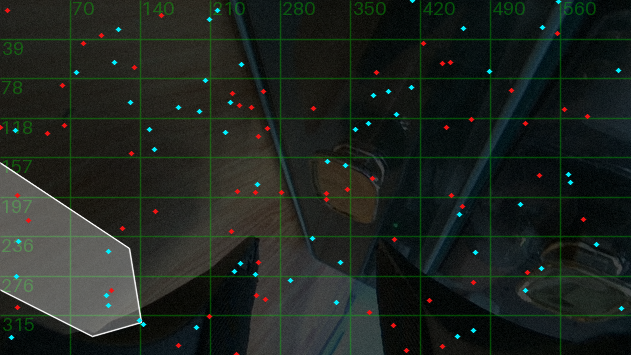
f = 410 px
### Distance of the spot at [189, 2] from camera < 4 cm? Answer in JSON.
{"result": false}

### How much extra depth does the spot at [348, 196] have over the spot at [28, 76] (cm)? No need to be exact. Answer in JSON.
{"result_cm": 7}

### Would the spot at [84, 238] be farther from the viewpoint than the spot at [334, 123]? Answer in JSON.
{"result": false}

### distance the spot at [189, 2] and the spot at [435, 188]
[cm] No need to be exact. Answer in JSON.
{"result_cm": 9}

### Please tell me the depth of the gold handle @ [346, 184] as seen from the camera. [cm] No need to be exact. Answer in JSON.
{"result_cm": 15}

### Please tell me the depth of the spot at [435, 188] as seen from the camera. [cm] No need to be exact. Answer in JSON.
{"result_cm": 14}

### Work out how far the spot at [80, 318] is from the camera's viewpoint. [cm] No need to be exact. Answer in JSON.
{"result_cm": 12}

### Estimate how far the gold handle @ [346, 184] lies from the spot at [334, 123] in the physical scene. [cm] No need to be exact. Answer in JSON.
{"result_cm": 2}

